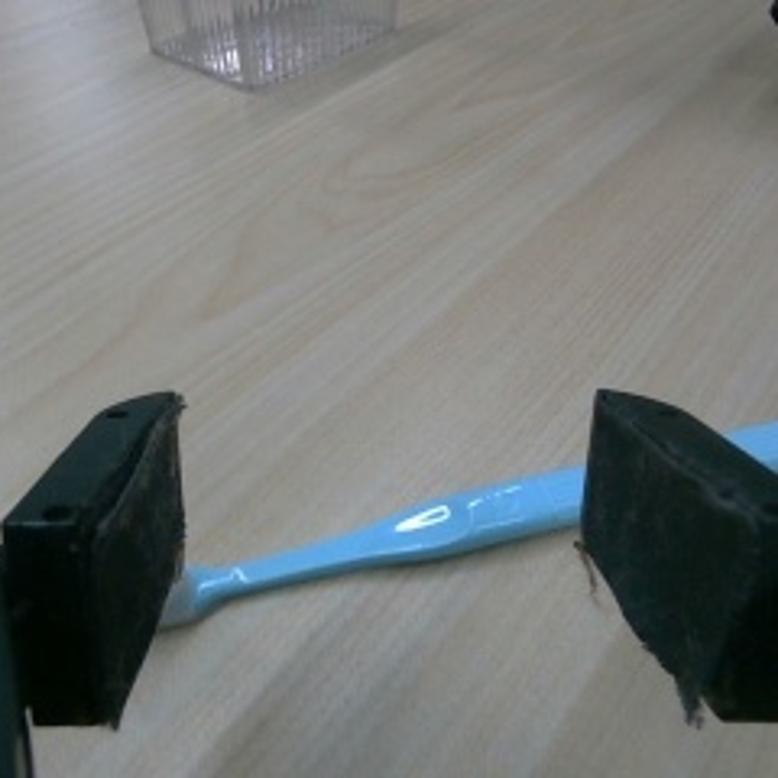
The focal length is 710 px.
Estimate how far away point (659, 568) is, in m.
0.080
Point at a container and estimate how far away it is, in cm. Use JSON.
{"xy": [257, 40], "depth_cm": 28.8}
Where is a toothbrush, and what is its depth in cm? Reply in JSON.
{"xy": [494, 513], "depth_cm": 14.9}
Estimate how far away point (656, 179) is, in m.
0.247
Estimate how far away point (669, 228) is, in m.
0.227
